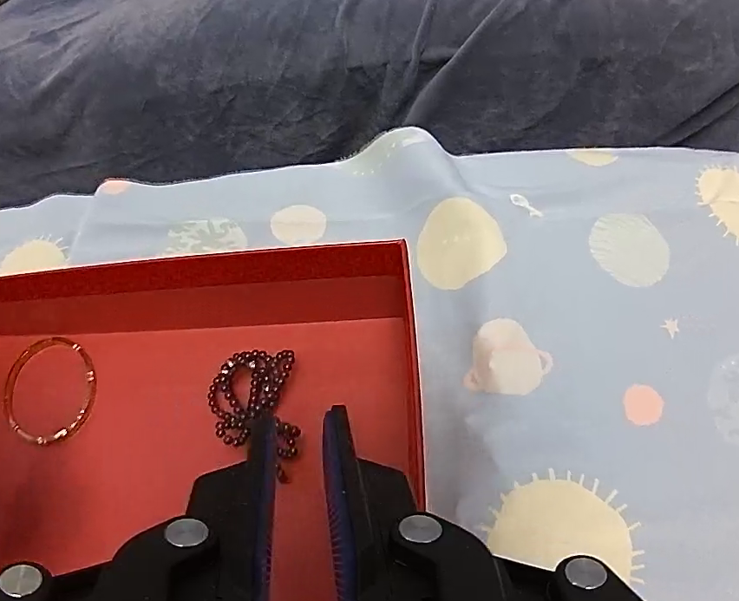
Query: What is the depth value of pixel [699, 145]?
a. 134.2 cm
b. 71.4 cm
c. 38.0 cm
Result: b.
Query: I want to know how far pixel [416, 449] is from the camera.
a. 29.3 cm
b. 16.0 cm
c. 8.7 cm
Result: b.
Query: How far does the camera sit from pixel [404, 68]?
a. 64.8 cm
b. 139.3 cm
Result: a.
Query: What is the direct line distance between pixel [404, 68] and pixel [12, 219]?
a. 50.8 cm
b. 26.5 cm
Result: a.
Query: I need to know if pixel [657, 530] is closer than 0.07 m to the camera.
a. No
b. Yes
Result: a.
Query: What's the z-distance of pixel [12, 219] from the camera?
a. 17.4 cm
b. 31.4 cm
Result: b.
